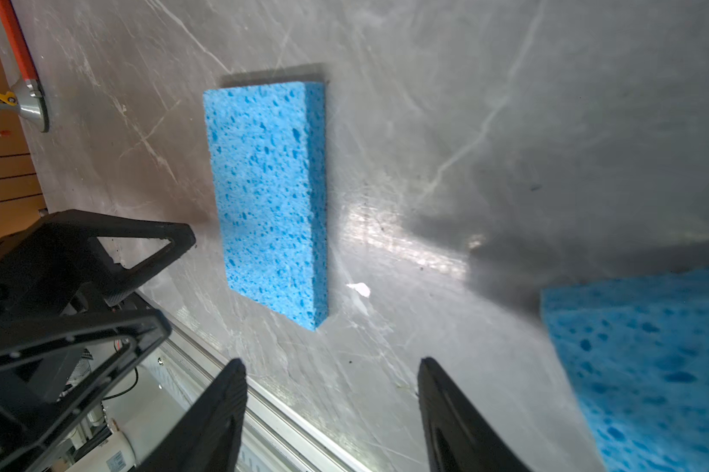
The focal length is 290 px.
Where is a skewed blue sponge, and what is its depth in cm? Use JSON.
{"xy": [265, 122], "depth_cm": 14.4}
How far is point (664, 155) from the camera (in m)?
0.08
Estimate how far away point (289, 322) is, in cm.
19.7
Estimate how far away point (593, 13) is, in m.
0.08
